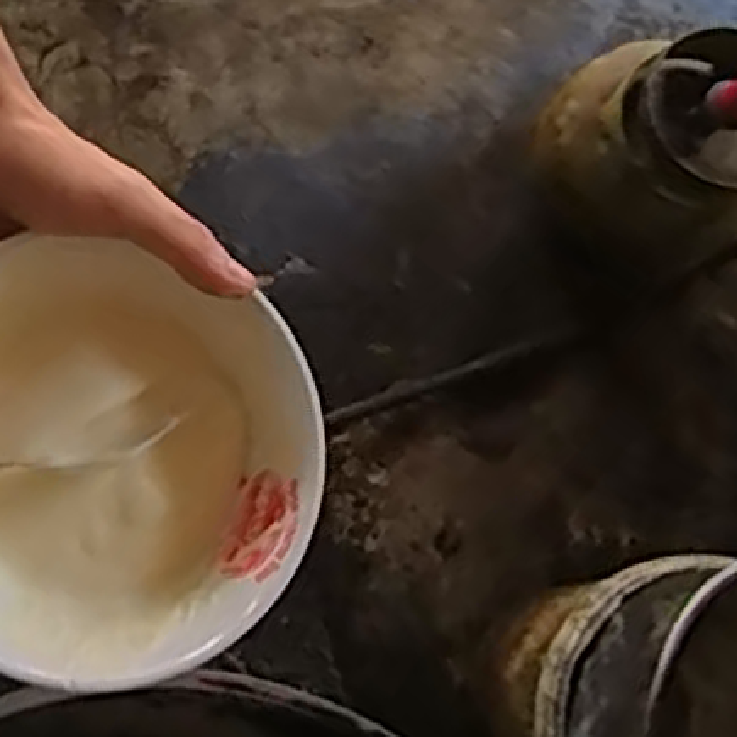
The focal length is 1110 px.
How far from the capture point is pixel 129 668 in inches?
14.98

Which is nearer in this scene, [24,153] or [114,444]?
[24,153]

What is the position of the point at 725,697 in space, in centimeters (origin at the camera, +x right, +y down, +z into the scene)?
(31.6, 29.2, 115.3)

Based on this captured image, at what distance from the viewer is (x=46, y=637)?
0.38 meters

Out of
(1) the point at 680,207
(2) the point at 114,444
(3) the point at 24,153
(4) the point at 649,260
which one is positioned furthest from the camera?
(4) the point at 649,260

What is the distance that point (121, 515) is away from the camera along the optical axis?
41.5 cm

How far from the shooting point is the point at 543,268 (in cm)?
159.4

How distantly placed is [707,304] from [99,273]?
146.3 cm

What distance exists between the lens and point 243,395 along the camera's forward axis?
0.42 metres

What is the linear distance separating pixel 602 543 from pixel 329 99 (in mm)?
721

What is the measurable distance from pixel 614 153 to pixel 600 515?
0.50 meters

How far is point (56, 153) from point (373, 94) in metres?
1.29

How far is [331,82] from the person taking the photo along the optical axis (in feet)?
5.28

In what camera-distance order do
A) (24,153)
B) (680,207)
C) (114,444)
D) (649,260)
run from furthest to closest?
(649,260) > (680,207) > (114,444) > (24,153)

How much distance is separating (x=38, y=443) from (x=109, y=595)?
0.06 metres

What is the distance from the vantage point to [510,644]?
4.367 ft

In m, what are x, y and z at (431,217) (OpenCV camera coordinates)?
(0.087, -0.218, 1.613)

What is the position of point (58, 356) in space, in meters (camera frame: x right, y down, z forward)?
(-0.116, -0.004, 0.407)

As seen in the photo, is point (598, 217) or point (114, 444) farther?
point (598, 217)

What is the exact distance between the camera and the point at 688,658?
116.1cm

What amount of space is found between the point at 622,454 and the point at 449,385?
23.5 centimetres

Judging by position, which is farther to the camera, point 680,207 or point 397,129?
point 397,129

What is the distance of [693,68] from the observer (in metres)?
1.42
